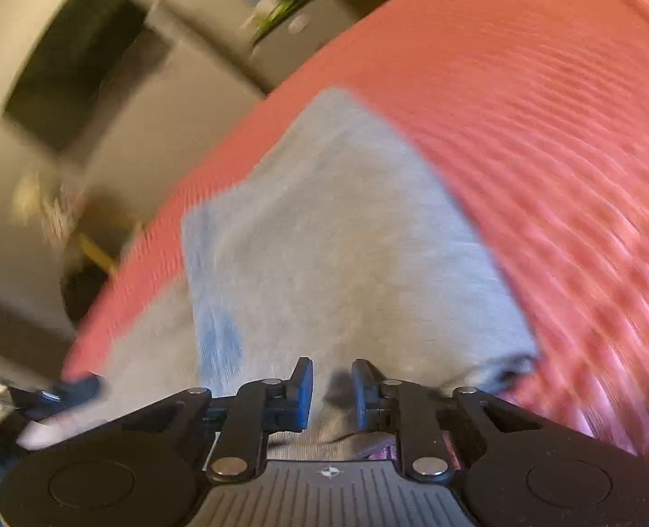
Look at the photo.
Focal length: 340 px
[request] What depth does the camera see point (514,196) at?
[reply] about 17.0 centimetres
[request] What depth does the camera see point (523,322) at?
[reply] about 13.2 centimetres
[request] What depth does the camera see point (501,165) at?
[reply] about 18.4 centimetres
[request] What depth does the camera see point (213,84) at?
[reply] about 160.6 centimetres
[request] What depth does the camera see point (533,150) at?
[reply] about 17.3 centimetres
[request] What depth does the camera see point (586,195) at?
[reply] about 13.9 centimetres
